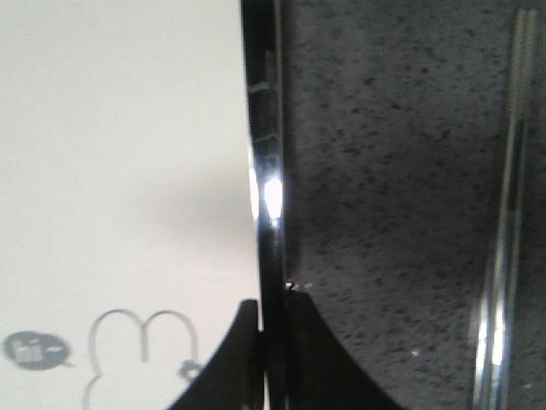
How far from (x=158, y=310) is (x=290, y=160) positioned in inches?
3.38

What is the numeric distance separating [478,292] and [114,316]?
0.152 m

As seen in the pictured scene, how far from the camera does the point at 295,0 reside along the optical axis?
0.621 ft

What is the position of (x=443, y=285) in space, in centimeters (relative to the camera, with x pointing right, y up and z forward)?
(6.9, -3.2, 19.6)

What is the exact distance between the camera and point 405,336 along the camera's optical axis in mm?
199

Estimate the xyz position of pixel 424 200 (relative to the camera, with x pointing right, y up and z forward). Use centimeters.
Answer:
(6.0, 0.2, 19.3)

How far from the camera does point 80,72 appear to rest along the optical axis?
0.652ft

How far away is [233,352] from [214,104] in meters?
0.129

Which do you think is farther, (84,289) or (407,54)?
(84,289)

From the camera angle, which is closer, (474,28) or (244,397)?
(244,397)

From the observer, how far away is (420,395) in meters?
0.202

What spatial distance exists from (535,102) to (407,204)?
0.061 metres

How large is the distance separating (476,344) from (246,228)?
0.341 ft

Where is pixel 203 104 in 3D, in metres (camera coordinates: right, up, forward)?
(-0.029, 0.041, 0.196)

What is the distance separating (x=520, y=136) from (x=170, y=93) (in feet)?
0.455

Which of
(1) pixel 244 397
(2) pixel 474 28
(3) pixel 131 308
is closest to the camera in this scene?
(1) pixel 244 397

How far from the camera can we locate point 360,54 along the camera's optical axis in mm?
189

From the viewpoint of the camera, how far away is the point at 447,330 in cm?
19.8

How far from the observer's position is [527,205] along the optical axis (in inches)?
7.47

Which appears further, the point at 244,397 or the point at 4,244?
the point at 4,244

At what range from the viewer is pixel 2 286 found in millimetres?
212

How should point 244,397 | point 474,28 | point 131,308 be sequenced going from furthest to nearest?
point 131,308, point 474,28, point 244,397

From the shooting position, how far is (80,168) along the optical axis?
0.204m
